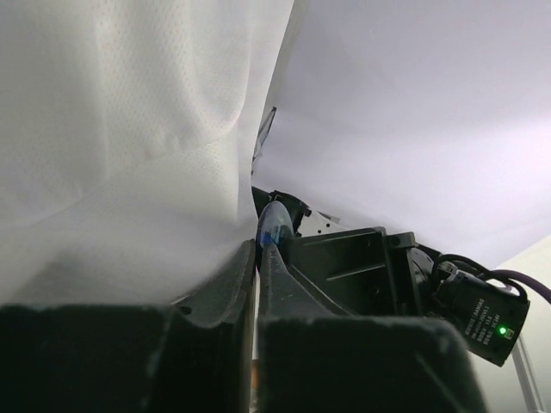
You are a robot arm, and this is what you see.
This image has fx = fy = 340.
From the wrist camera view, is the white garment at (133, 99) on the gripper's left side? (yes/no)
yes
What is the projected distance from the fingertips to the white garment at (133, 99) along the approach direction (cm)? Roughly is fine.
About 5 centimeters along the axis.
